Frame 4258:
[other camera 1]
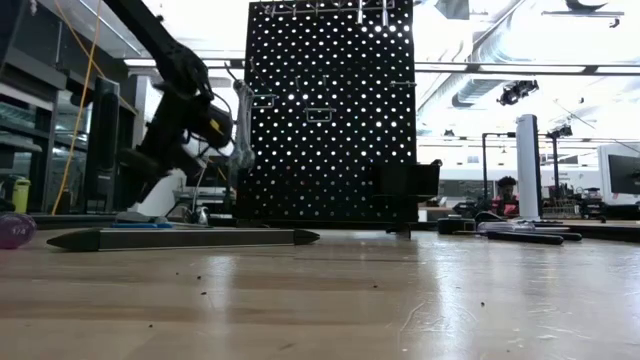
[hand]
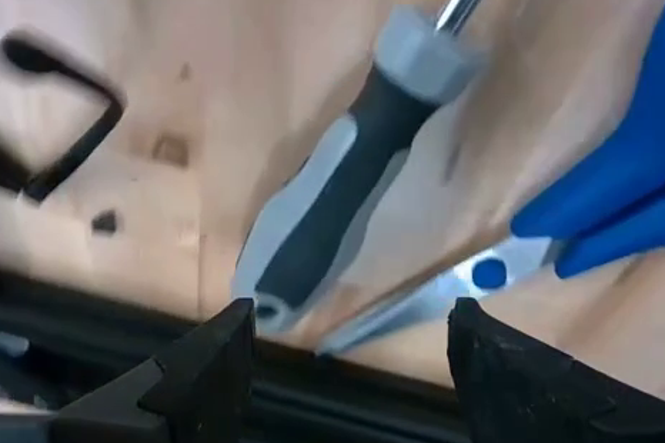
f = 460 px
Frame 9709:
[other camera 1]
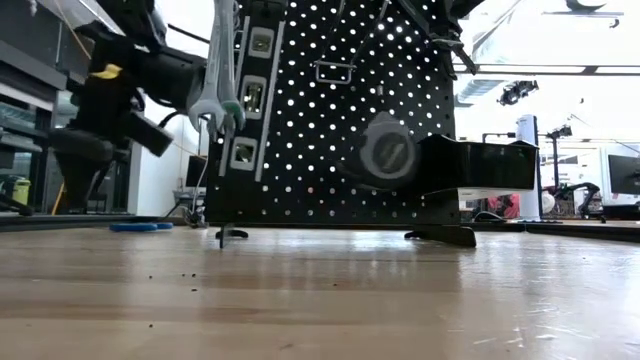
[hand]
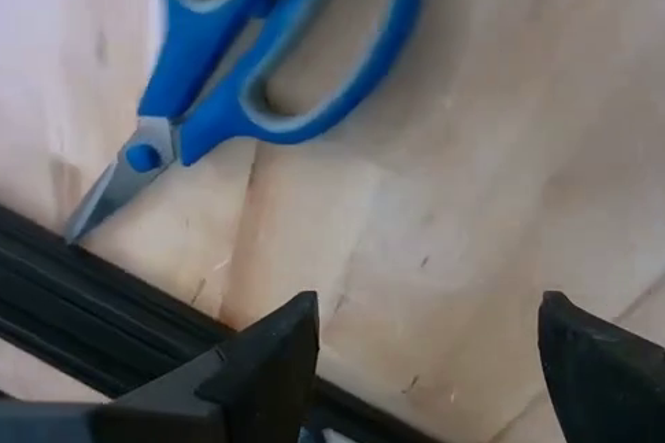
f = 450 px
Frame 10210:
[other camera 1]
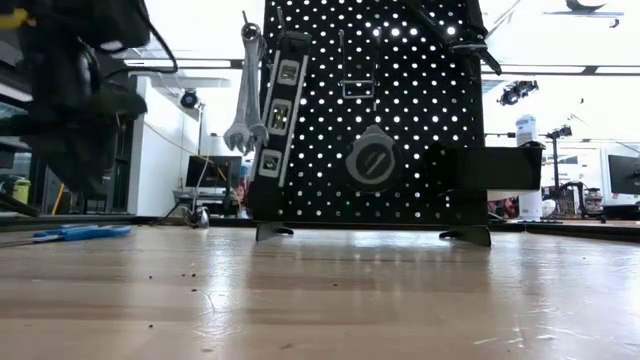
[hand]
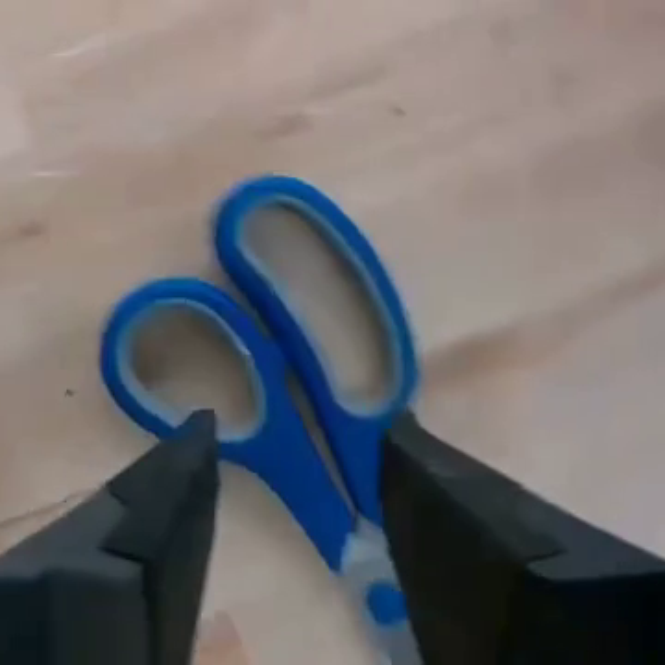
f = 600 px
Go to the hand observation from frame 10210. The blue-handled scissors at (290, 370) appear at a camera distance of 16 cm.
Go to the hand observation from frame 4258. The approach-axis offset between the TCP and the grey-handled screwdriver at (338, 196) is 1 cm.
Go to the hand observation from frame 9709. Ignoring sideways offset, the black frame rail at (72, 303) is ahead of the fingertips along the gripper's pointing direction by 9 cm.
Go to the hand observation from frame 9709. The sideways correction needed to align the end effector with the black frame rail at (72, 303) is 16 cm left.
